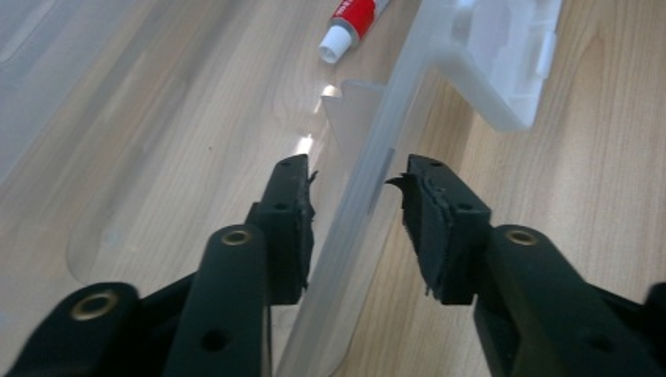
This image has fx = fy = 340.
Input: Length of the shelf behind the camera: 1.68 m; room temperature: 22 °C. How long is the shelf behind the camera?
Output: The shelf behind the camera is 1.68 m long.
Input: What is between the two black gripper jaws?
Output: The upright wall of a clear plastic container is between the jaws.
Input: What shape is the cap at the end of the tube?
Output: Roughly cylindrical
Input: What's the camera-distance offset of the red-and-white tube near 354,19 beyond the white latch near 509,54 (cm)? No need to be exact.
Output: 7 cm.
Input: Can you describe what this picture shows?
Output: A black two-jawed gripper straddles the wall of a clear plastic container on a wood-grain surface, with a red and silver tube with a white cap lying near the top.
